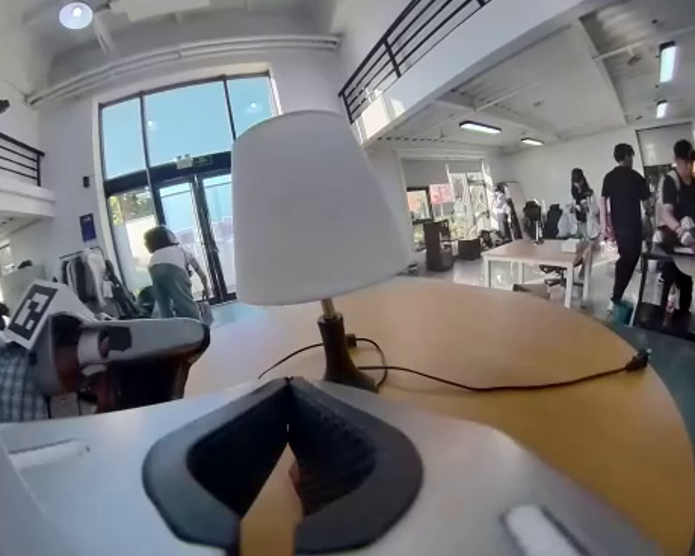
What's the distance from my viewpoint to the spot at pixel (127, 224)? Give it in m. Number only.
2.61
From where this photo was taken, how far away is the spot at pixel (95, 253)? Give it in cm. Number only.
209
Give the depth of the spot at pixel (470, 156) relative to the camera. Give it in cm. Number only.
459
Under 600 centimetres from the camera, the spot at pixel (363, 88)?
Yep.
